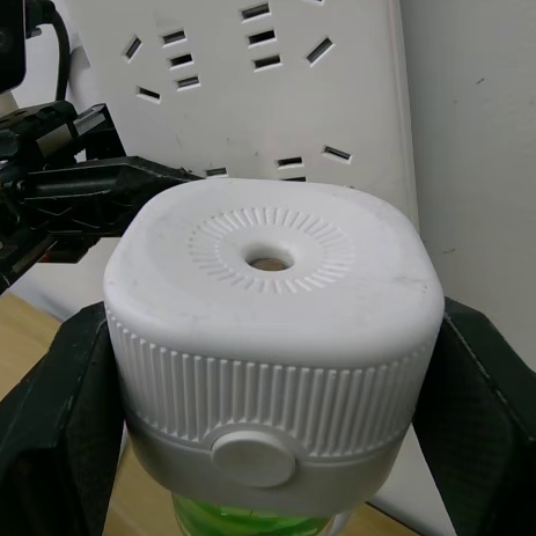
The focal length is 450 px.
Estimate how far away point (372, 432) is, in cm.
6.9
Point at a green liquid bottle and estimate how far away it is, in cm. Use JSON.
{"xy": [199, 519], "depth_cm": 9.2}
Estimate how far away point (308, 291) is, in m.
0.071
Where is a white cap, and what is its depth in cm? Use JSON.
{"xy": [273, 382], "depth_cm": 6.3}
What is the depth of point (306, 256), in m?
0.083
